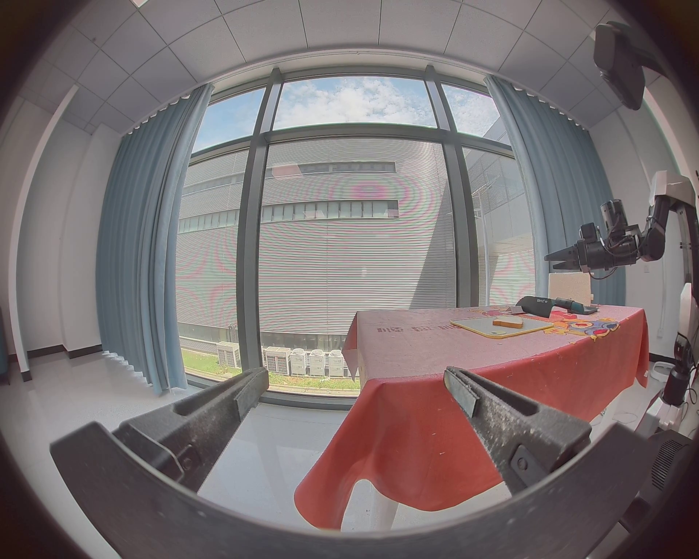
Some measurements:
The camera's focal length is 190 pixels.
Which sits further from the lens, pixel (383, 364) or pixel (371, 176)? Pixel (371, 176).
Which is the more distant of pixel (514, 320) and pixel (424, 258)? Pixel (424, 258).
depth from camera for pixel (321, 240) 36.0 cm.
